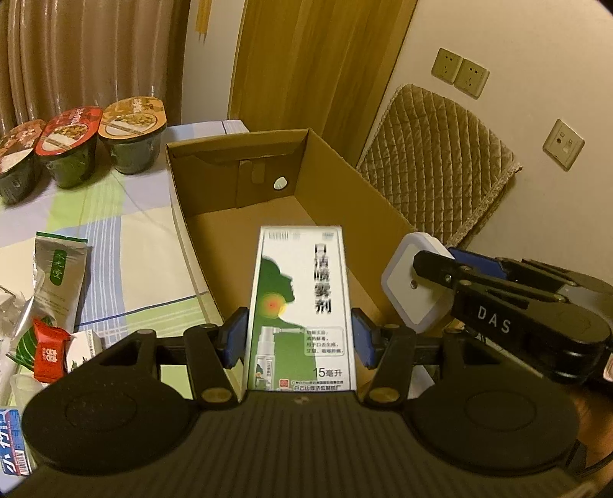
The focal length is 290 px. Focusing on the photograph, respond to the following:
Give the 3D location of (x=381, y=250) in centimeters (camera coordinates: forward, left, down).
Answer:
(34.0, -9.7, 0.6)

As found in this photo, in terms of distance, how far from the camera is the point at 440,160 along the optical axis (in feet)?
2.159

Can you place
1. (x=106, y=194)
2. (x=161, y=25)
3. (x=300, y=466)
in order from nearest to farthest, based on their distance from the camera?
(x=300, y=466), (x=106, y=194), (x=161, y=25)

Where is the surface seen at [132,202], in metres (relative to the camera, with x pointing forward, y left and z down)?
(0.405, 0.274, -0.071)

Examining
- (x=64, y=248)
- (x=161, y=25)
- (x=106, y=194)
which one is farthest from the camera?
(x=161, y=25)

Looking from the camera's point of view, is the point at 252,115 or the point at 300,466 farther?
the point at 252,115

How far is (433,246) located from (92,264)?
399 mm

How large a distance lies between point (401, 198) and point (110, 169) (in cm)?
74.0

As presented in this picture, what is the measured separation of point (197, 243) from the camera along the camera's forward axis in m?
0.378

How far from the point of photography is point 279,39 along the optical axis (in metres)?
0.545

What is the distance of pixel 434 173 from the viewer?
0.680 m

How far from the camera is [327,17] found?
0.541 m

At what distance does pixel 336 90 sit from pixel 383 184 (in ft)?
1.036

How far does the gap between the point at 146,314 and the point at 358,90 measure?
0.816 meters

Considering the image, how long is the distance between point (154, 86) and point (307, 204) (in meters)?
1.237

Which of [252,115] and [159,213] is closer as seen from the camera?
[159,213]

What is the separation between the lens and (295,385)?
0.117 m

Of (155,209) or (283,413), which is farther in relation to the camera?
(155,209)

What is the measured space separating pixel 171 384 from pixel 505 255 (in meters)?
0.776

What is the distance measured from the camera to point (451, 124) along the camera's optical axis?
61.1cm

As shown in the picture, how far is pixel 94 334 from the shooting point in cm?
23.8

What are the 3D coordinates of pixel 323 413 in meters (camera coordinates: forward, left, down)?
(0.055, -0.005, 0.037)

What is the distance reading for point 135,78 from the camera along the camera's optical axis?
3.448 feet
